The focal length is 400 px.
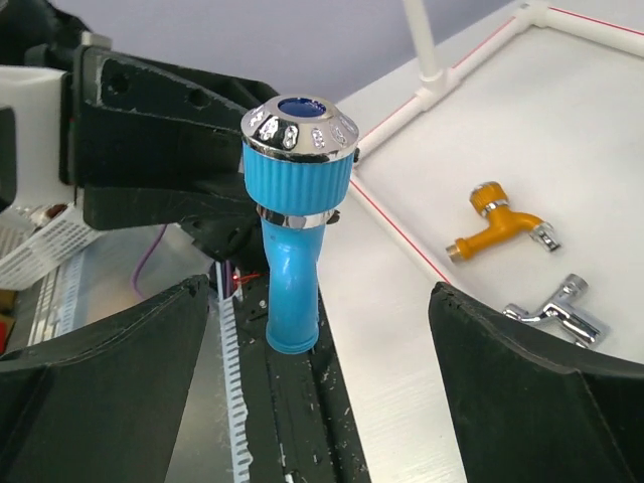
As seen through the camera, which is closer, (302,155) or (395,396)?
(302,155)

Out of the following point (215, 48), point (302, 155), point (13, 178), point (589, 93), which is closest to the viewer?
point (302, 155)

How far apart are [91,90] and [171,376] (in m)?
0.123

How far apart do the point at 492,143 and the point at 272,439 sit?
0.467 m

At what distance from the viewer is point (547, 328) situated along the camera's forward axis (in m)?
0.386

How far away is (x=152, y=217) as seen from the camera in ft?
0.644

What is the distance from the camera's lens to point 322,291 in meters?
0.536

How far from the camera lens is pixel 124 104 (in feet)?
0.546

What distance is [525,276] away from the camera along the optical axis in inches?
16.70

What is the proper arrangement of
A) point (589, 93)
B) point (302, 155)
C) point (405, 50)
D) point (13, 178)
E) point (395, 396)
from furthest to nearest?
1. point (405, 50)
2. point (589, 93)
3. point (395, 396)
4. point (13, 178)
5. point (302, 155)

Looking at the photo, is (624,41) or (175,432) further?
(624,41)

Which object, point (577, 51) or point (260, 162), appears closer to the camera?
point (260, 162)

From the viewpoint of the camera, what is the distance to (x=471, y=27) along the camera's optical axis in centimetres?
64.7

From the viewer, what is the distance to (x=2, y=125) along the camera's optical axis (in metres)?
0.155

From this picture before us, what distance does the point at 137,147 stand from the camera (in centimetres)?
18.0

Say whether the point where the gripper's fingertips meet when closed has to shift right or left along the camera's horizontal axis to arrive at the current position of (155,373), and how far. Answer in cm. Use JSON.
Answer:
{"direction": "left", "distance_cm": 4.2}

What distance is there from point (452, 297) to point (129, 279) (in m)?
0.743

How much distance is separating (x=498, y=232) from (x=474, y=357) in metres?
0.375

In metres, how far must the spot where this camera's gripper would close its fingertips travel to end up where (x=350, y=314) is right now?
0.361

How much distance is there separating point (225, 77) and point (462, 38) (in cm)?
56.2

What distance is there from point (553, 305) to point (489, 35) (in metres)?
0.457

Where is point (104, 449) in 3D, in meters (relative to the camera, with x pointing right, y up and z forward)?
(-0.046, -0.044, 0.082)

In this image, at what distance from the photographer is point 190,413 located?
1.757ft

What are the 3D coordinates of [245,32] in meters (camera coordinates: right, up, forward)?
(-0.130, 0.344, 0.645)

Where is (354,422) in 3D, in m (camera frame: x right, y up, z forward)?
(0.035, -0.203, 0.439)

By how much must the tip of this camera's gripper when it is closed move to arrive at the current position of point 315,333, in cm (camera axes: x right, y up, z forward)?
(0.0, -1.9, 0.7)

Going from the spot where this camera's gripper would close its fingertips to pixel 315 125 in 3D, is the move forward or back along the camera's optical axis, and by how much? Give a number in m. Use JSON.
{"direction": "back", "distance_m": 0.030}
